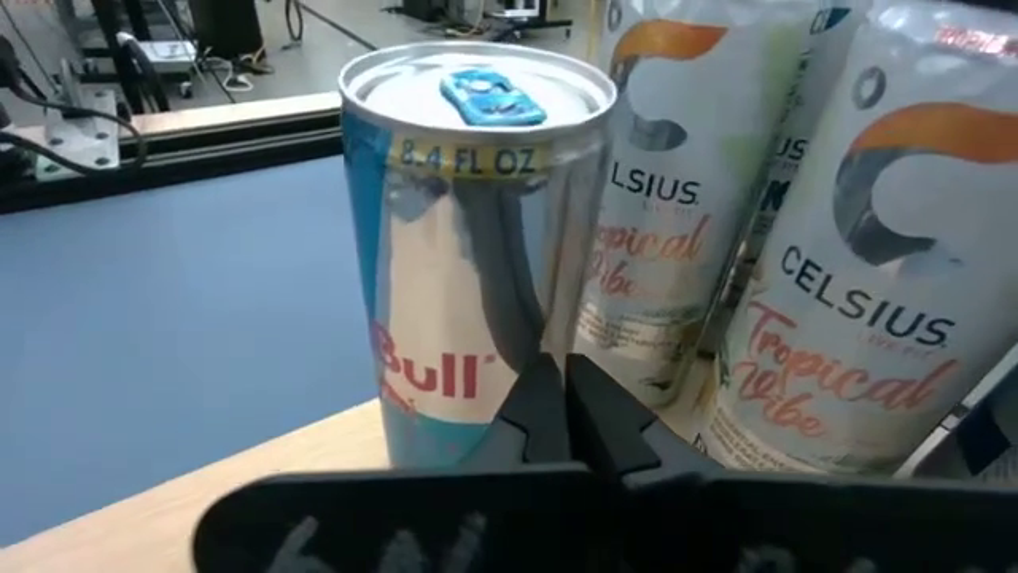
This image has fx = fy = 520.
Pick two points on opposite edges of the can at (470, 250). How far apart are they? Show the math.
Real span ~ 4.8 cm
Endpoints: (359, 259), (589, 241)
Apparent span = sqrt((589 - 359)**2 + (259 - 241)**2) = 231 px
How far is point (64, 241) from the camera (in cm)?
35.0
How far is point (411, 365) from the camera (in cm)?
11.4
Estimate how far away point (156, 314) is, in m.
0.29
